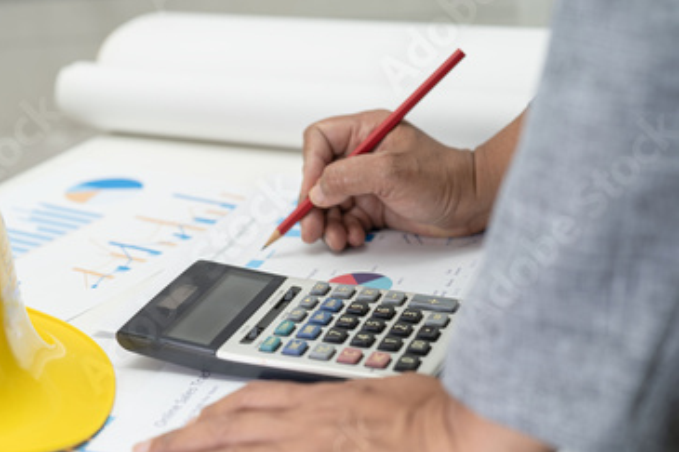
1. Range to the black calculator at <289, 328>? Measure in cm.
Roughly 90.3 cm from the viewpoint.
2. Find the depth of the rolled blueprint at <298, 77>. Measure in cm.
The rolled blueprint at <298, 77> sits about 127.4 cm away.
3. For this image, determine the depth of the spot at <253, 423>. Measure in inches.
Close to 32.1 in.
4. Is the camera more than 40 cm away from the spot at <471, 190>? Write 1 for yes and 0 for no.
1
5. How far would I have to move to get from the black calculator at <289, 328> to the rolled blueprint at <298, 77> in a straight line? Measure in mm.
416 mm or so.
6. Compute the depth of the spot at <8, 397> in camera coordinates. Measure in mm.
It's about 870 mm away.
